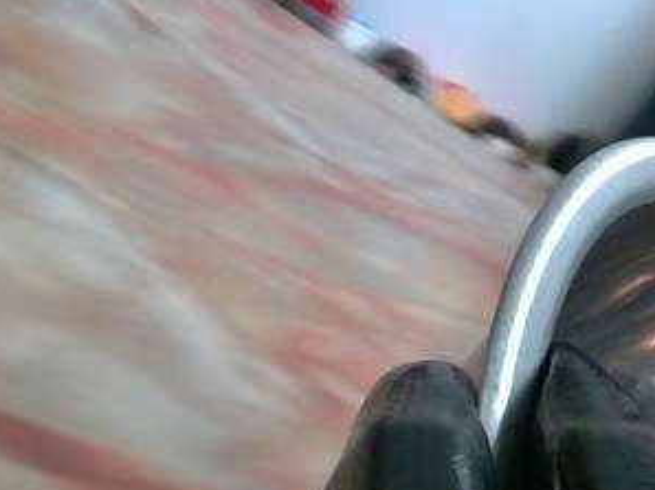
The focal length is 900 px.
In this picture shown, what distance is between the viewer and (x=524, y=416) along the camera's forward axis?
0.082 meters

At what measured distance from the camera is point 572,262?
0.316 feet

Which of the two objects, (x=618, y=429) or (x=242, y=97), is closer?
(x=618, y=429)

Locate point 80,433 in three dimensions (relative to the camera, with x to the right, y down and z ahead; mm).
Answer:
(-66, 51, 242)

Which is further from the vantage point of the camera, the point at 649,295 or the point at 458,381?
the point at 649,295

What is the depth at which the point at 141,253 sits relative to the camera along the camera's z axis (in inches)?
13.93

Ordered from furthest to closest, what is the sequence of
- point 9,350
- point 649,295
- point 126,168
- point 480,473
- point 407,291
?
point 407,291 → point 126,168 → point 9,350 → point 649,295 → point 480,473

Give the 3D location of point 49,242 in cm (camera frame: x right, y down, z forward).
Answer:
(-9.6, 0.0, 32.4)

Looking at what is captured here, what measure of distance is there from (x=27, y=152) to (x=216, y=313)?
0.104m

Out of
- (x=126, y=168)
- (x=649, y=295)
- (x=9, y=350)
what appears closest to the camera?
(x=649, y=295)

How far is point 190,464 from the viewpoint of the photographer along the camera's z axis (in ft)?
0.843

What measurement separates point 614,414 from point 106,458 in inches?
7.44

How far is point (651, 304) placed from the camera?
14.8 cm

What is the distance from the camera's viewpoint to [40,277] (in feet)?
0.985

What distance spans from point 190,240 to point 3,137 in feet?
0.273

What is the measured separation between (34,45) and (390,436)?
473 millimetres

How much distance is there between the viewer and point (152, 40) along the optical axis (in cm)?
63.5

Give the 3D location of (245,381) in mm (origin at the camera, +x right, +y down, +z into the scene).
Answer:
(-28, 49, 315)

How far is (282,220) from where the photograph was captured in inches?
19.00

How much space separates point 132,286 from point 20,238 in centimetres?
4.0

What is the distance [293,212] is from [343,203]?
7.4cm

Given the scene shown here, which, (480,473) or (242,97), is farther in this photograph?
(242,97)

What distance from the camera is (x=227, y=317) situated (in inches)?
13.77
